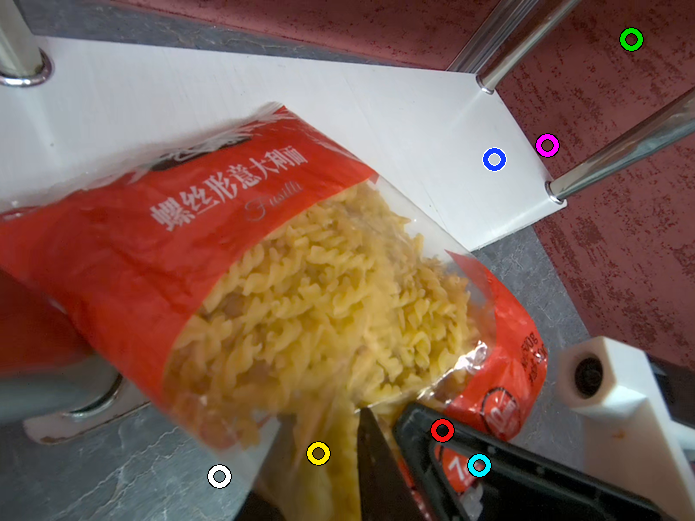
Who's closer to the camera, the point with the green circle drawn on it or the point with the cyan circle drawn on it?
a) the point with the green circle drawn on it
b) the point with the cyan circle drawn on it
b

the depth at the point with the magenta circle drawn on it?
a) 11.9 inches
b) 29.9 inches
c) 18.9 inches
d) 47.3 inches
c

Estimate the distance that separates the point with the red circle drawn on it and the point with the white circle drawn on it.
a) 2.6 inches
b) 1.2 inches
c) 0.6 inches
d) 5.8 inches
d

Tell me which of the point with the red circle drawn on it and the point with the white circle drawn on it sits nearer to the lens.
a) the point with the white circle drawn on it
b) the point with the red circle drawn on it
b

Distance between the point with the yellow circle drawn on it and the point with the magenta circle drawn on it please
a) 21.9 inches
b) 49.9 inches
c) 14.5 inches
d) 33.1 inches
a

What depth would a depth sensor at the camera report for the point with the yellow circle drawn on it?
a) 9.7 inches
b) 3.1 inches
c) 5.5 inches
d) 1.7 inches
b

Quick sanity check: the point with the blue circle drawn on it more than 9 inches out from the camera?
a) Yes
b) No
a

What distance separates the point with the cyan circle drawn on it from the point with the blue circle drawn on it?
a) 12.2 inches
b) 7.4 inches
a

